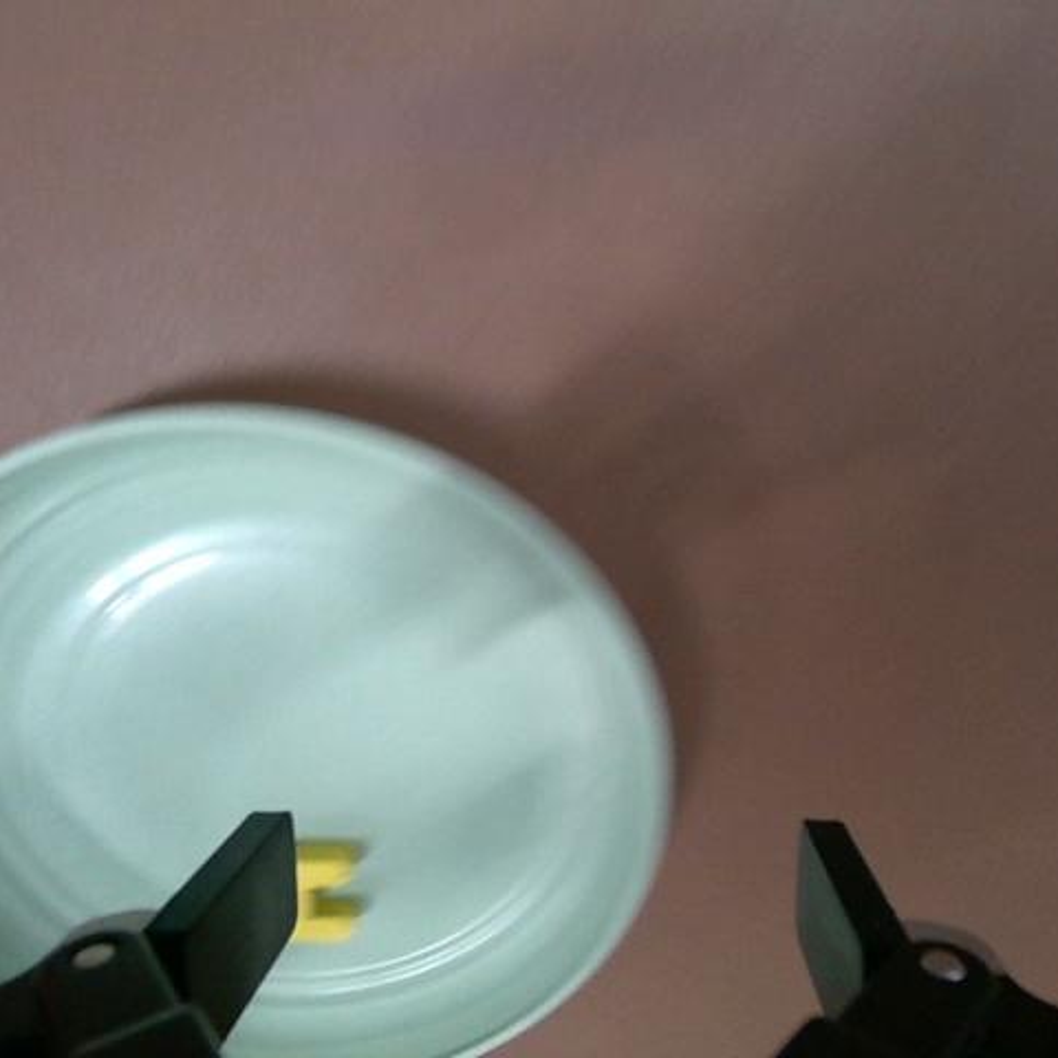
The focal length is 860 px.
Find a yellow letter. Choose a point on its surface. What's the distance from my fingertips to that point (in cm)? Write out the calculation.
Where the fingertips would meet: pixel (550, 861), depth ≈ 16.4 cm
Yellow letter: pixel (327, 880), depth ≈ 23.6 cm
Forward = object depth − fingertip depth = 23.6 − 16.4 = 7.2 cm
Right of the fingertips ≈ -6.6 cm
Down from the fingertips ≈ 3.3 cm
Straight-line distance = √(forward² + right² + down²) = √(7.2² + (-6.6)² + 3.3²) = 10.3 cm
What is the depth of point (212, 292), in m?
0.19
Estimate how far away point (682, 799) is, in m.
0.25
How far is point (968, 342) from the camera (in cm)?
21.6
